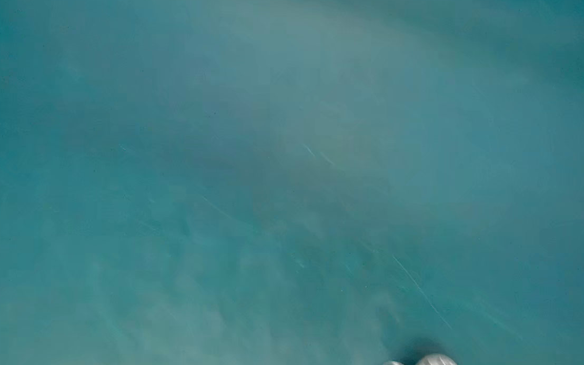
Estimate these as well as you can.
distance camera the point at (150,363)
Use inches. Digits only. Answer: 9.3
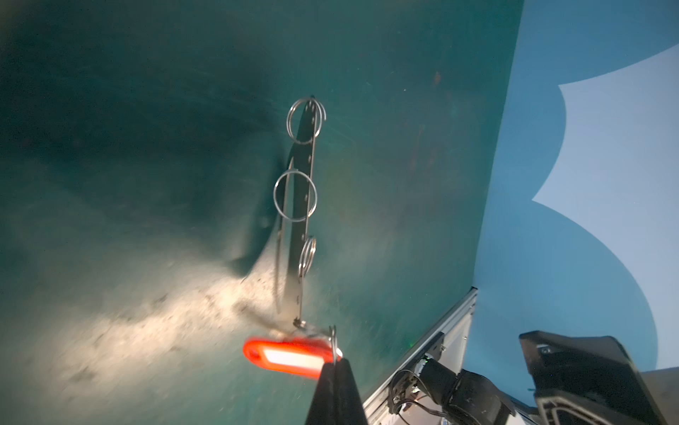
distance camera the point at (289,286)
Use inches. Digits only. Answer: 8.8
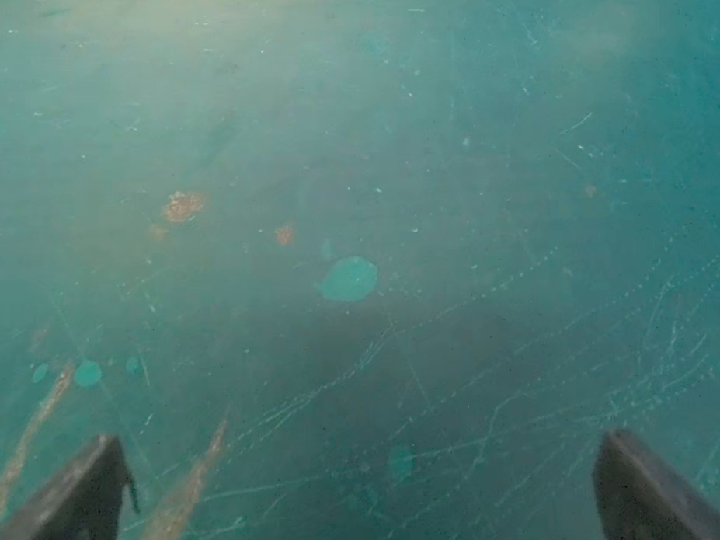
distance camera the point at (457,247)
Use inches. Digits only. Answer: 7.5
